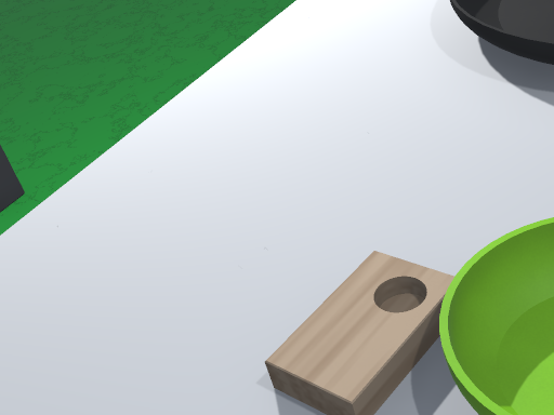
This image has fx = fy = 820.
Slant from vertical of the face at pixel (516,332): 90 deg
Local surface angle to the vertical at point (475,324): 42 deg
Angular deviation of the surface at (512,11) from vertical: 90 deg
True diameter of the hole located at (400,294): 2.0 cm
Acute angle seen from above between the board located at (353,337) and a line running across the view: 49 deg
